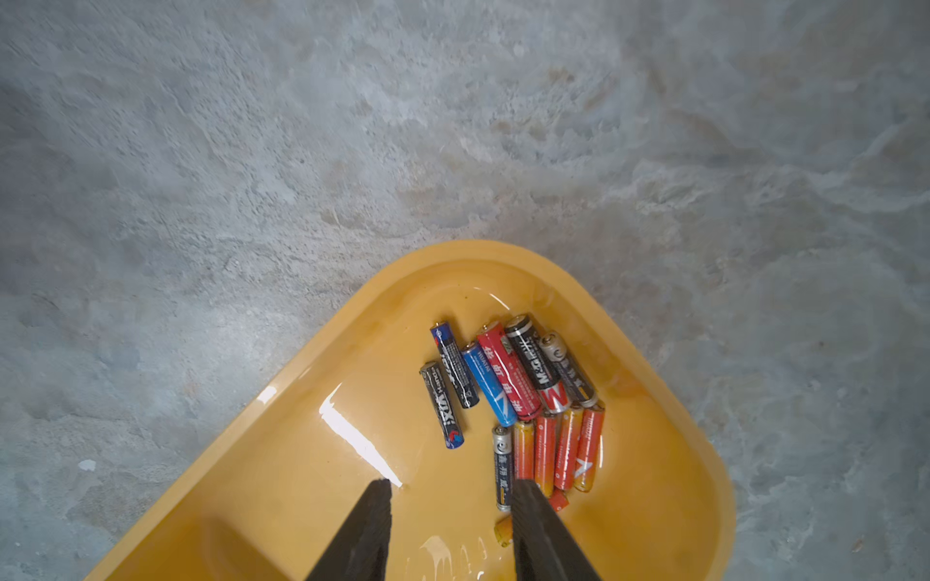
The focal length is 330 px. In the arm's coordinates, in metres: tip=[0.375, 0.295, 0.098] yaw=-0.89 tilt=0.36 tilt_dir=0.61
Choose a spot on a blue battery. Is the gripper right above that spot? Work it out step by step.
Blue battery: pixel (488, 384)
Spot straight below the gripper: (449, 394)
Gap right in the image ≈ 0.020 m
Gap up in the image ≈ 0.007 m
Image right, in the arm's axes = (cos(yaw), sin(yaw)) = (cos(-0.89), sin(-0.89)) = (0.629, -0.777)
Image up, in the arm's axes = (-sin(yaw), cos(yaw)) = (0.777, 0.629)
Move = gap right · image right + gap up · image up = 0.020 · (0.629, -0.777) + 0.007 · (0.777, 0.629) = (0.018, -0.011) m
Target = tip + move = (0.375, 0.295) + (0.018, -0.011) = (0.393, 0.284) m
Distance to move = √(0.018² + (-0.011)²) = 0.021 m
Lined up (within 0.02 m)? 0.021 ≥ 0.02, so no
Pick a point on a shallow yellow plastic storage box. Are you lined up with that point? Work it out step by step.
Shallow yellow plastic storage box: pixel (340, 424)
Spot straight below the gripper: (449, 394)
Gap right in the image ≈ -0.059 m
Gap up in the image ≈ -0.019 m
Image right, in the arm's axes = (cos(yaw), sin(yaw)) = (cos(-0.89), sin(-0.89)) = (0.629, -0.777)
Image up, in the arm's axes = (-sin(yaw), cos(yaw)) = (0.777, 0.629)
Move = gap right · image right + gap up · image up = -0.059 · (0.629, -0.777) + (-0.019) · (0.777, 0.629) = (-0.052, 0.034) m
Target = tip + move = (0.375, 0.295) + (-0.052, 0.034) = (0.323, 0.329) m
Distance to move = √((-0.052)² + 0.034²) = 0.062 m
Lined up (within 0.02 m)? 0.062 ≥ 0.02, so no
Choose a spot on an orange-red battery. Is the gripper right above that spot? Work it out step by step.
Orange-red battery: pixel (566, 452)
Spot straight below the gripper: (449, 394)
Gap right in the image ≈ 0.062 m
Gap up in the image ≈ -0.027 m
Image right, in the arm's axes = (cos(yaw), sin(yaw)) = (cos(-0.89), sin(-0.89)) = (0.629, -0.777)
Image up, in the arm's axes = (-sin(yaw), cos(yaw)) = (0.777, 0.629)
Move = gap right · image right + gap up · image up = 0.062 · (0.629, -0.777) + (-0.027) · (0.777, 0.629) = (0.018, -0.065) m
Target = tip + move = (0.375, 0.295) + (0.018, -0.065) = (0.393, 0.230) m
Distance to move = √(0.018² + (-0.065)²) = 0.067 m
Lined up (within 0.02 m)? 0.067 ≥ 0.02, so no
